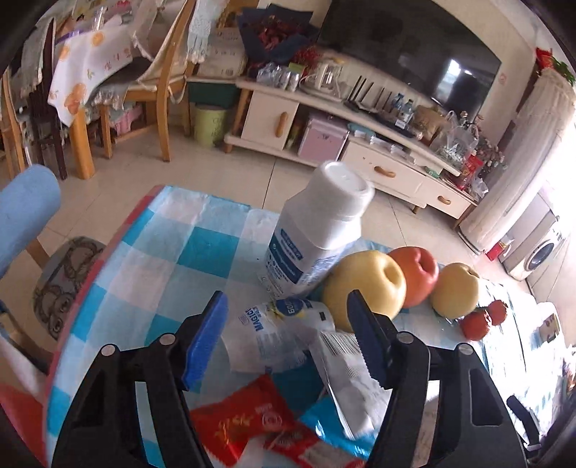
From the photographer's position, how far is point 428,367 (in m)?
0.05

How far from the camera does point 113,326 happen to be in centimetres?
13.6

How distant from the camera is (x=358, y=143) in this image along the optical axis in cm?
107.2

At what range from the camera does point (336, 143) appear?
1.06 m

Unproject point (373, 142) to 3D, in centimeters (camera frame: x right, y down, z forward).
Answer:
(47.1, -54.1, 110.8)

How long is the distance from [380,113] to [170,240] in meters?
1.34

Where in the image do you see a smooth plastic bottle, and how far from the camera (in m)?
(317,234), 0.138 m

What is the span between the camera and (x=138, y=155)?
1003mm

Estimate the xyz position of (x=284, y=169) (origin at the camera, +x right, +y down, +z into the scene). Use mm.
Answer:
(-29, -398, 1234)

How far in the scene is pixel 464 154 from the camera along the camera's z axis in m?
1.03

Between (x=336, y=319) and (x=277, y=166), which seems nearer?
(x=336, y=319)

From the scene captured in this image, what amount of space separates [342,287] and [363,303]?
0.257 feet

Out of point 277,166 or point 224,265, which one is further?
point 277,166

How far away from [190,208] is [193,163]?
968 millimetres

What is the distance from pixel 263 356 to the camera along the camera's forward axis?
150 mm

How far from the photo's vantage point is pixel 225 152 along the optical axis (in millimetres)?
1194

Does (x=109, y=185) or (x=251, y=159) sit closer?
(x=109, y=185)

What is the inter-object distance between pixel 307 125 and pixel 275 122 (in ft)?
0.56
